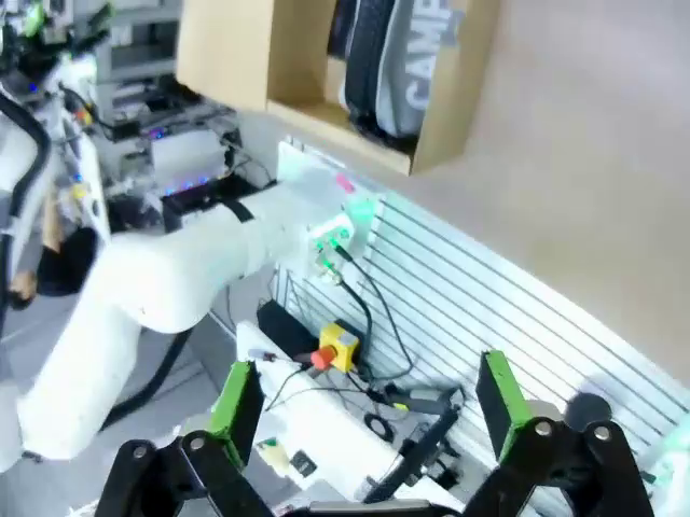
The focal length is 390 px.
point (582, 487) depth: 0.076 metres
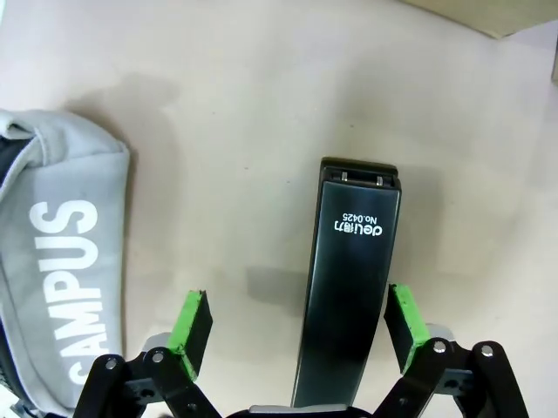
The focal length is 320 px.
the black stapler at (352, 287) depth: 0.113 metres
